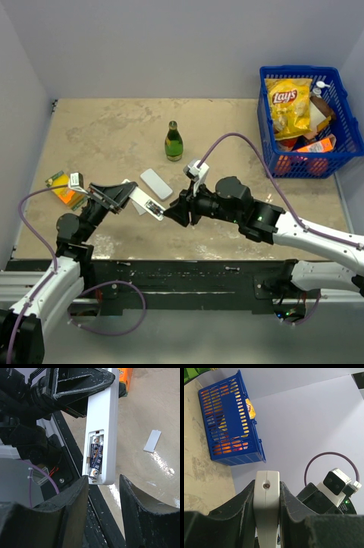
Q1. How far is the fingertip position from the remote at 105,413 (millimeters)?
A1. About 74 mm.

